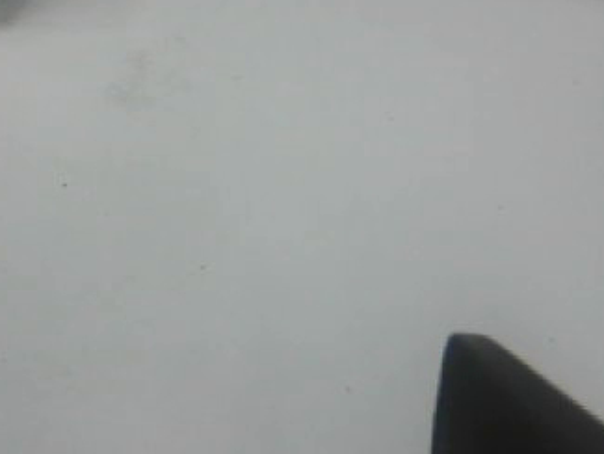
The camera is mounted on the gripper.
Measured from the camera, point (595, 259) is 18.4 inches away.
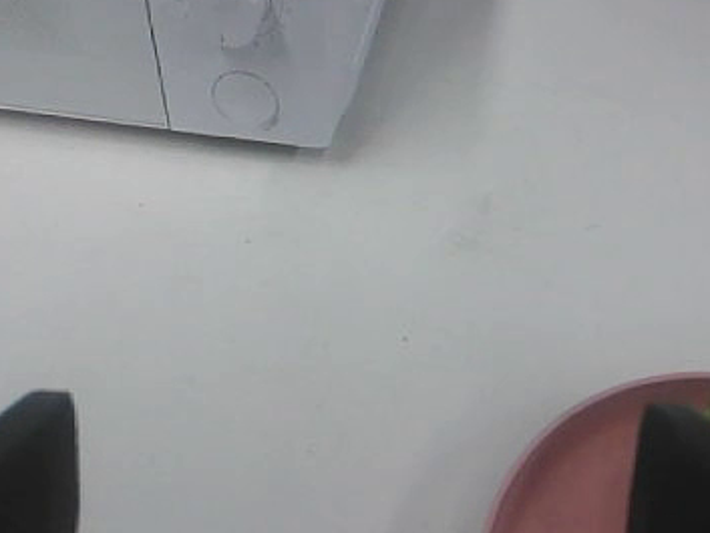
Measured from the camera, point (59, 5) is 20.1 inches away.
